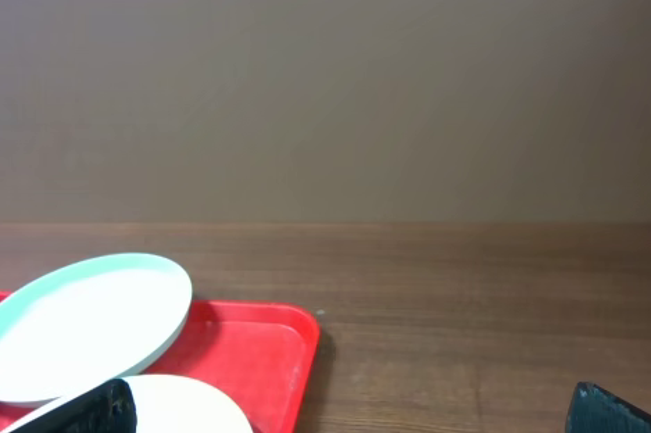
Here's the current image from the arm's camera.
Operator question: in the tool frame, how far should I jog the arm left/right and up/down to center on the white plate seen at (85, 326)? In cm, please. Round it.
left: 25cm and down: 18cm
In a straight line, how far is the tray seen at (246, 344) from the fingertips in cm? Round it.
32cm
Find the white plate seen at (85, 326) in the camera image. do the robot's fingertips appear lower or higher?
lower
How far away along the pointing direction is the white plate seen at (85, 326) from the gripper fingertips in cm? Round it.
27cm
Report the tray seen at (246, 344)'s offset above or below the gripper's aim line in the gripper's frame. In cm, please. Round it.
down: 18cm
